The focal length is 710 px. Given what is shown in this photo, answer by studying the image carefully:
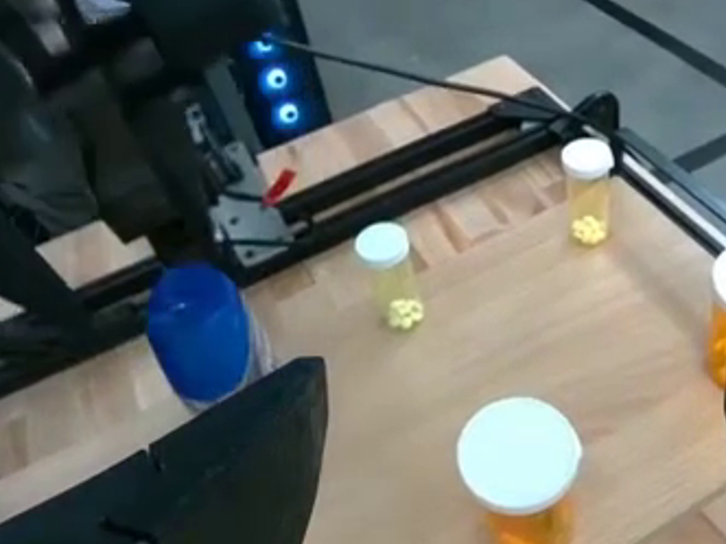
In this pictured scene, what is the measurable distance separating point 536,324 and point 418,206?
320 millimetres

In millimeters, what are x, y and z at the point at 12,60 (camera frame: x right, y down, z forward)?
(-82, -50, 183)

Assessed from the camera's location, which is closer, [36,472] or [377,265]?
[377,265]

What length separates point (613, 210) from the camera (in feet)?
1.359

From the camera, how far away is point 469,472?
255 mm

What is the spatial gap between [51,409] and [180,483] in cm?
60.8

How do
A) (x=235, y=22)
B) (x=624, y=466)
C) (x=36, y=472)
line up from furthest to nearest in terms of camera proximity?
(x=36, y=472) > (x=624, y=466) > (x=235, y=22)

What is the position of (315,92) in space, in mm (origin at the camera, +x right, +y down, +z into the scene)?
(-129, -531, 2152)

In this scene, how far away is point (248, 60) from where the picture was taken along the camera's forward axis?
79.47 inches

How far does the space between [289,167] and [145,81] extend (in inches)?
20.85

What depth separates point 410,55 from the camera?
2.528 metres

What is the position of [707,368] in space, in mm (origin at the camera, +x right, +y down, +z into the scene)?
(169, 47, 327)

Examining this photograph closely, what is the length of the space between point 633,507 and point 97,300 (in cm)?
52.6

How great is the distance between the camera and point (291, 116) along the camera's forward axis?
7.008ft

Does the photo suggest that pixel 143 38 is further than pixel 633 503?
No

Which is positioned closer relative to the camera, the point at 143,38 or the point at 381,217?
the point at 143,38

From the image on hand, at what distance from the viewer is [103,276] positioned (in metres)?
0.689

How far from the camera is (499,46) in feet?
7.962

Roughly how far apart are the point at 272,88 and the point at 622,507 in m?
1.913

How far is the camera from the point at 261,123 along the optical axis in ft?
7.016

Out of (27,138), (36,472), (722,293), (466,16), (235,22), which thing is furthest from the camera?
(466,16)

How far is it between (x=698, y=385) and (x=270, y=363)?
208 mm

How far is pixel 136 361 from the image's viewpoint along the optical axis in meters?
0.635
